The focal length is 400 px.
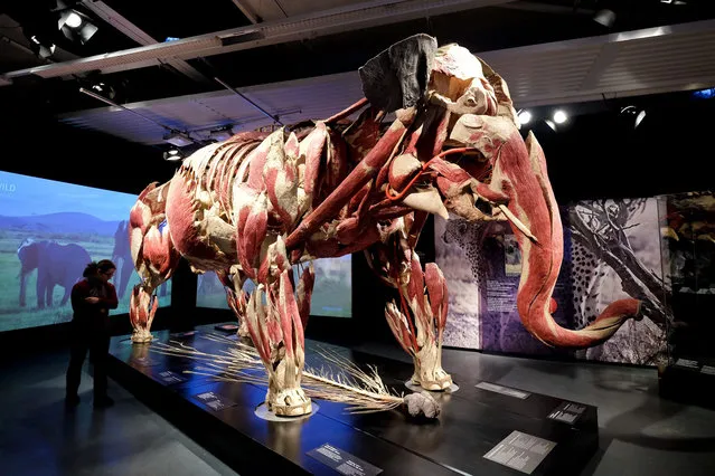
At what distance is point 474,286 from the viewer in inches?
221

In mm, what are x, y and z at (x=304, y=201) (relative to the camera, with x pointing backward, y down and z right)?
(-2330, -211, -305)

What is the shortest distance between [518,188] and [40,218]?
253 inches

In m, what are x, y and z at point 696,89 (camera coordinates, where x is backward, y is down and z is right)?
(-4.23, -1.56, 3.58)

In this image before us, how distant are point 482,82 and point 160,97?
460cm

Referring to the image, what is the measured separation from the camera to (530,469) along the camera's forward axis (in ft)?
5.90

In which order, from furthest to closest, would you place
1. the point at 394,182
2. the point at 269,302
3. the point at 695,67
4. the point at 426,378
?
the point at 695,67 > the point at 426,378 > the point at 269,302 > the point at 394,182

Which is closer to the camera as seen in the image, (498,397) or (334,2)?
(498,397)

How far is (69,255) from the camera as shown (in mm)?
5988

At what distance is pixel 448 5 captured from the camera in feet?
9.79

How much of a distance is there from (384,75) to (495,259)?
14.1 feet

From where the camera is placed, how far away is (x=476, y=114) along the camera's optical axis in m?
1.64

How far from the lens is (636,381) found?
4266 millimetres

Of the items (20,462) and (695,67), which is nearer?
(20,462)

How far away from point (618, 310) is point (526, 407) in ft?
5.01

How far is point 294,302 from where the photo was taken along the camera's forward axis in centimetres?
240

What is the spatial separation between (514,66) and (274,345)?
10.9 ft

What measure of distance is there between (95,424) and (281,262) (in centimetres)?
214

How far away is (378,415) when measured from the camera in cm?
244

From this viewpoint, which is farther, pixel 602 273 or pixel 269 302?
pixel 602 273

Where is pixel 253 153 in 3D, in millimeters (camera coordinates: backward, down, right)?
(-2678, -564, -695)

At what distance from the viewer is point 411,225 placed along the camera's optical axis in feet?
9.62

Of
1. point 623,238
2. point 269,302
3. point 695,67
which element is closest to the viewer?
point 269,302
